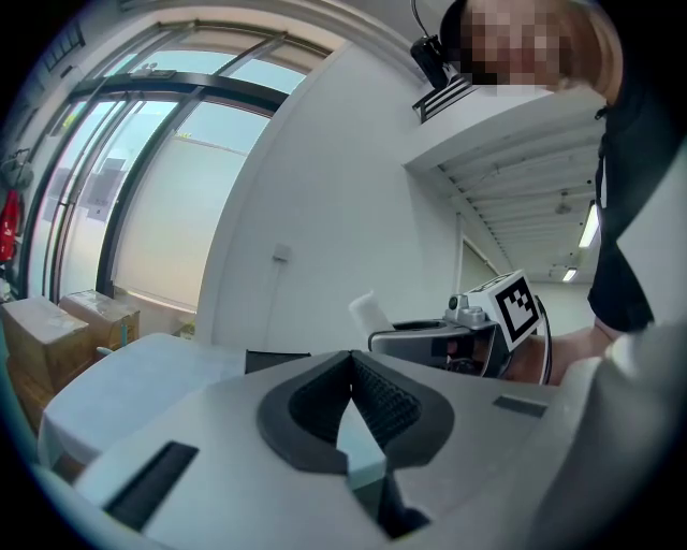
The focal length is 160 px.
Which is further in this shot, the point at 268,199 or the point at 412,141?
the point at 412,141

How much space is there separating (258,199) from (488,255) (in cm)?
364.6

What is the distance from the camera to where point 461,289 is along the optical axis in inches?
82.91

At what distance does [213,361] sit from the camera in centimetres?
46.2

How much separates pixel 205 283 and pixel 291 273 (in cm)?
46.8

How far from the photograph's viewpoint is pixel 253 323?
2.645 feet

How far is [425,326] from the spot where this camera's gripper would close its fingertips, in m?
0.14

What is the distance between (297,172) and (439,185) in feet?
5.15

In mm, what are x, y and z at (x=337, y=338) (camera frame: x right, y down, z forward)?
(-53, 441, 1041)

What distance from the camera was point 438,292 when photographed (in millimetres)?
1585

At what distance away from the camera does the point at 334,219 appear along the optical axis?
1034 mm

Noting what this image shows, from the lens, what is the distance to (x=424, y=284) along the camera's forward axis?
146.3 cm

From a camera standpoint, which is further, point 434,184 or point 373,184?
point 434,184

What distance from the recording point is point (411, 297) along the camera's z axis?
54.12 inches

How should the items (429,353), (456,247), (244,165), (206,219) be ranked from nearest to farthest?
(429,353), (244,165), (206,219), (456,247)

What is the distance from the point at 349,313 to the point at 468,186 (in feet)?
6.77

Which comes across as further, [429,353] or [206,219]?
[206,219]

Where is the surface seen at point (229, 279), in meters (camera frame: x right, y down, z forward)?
(-0.616, 0.035, 0.752)

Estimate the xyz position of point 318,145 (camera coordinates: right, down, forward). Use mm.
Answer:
(-194, -911, 974)

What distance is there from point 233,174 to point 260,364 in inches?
52.16

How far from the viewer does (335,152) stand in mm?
1036

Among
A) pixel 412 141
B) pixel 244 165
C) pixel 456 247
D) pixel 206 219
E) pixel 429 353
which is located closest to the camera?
pixel 429 353

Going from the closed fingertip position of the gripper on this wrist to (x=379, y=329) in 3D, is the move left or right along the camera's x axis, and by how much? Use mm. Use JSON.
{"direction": "right", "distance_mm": 31}

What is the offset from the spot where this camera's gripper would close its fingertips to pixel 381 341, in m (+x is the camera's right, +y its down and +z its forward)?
(0.030, 0.017, 0.049)

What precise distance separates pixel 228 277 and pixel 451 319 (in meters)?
0.95

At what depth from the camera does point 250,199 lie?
796mm

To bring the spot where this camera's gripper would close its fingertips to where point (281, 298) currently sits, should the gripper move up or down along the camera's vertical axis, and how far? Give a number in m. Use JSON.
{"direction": "down", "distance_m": 0.089}
